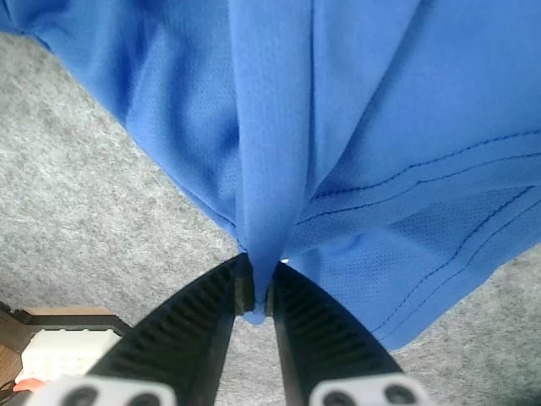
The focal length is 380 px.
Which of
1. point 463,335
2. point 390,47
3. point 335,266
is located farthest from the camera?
point 463,335

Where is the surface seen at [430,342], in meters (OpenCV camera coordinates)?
(0.074, 0.068, 0.188)

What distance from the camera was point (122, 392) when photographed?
71 mm

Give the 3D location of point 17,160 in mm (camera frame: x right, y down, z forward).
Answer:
(-108, -18, 158)

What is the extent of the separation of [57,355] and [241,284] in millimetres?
156

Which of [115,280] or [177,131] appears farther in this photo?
[115,280]

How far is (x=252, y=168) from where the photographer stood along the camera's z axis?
11.4cm

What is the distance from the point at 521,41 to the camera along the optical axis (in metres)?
0.11

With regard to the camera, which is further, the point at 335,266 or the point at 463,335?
the point at 463,335

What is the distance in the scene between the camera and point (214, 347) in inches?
3.67

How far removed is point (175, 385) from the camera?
3.05 inches

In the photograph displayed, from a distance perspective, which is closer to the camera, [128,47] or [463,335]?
[128,47]

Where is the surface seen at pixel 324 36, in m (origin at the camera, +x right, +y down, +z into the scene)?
(0.012, -0.044, 0.101)

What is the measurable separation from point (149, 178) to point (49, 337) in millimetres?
135

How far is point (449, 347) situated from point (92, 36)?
200 mm

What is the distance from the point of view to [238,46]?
100 millimetres

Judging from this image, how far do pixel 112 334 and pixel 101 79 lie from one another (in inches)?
5.90

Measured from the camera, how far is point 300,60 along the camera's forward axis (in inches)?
4.01

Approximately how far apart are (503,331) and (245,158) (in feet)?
0.49

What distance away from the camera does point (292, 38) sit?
0.324 feet

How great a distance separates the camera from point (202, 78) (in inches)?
4.93

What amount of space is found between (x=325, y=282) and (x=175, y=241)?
0.228ft

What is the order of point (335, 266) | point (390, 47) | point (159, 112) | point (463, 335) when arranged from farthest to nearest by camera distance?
point (463, 335) → point (335, 266) → point (159, 112) → point (390, 47)
